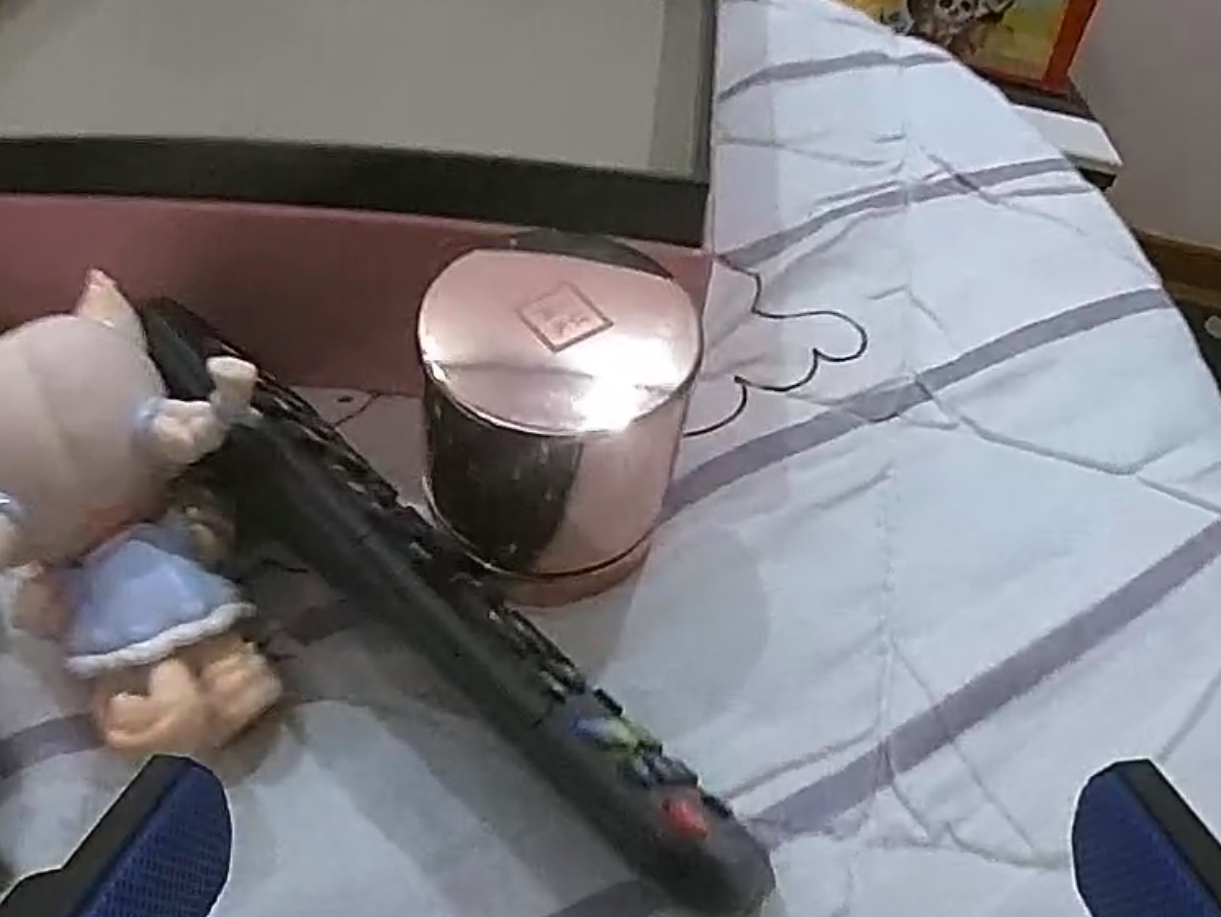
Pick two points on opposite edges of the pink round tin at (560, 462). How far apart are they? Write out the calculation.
Actual size ≈ 5.9 cm
Endpoints: (560, 249), (560, 590)
Apparent size = 590 − 249 = 341 px
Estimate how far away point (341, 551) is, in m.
0.15
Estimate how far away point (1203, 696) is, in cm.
18.1
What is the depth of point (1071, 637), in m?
0.19
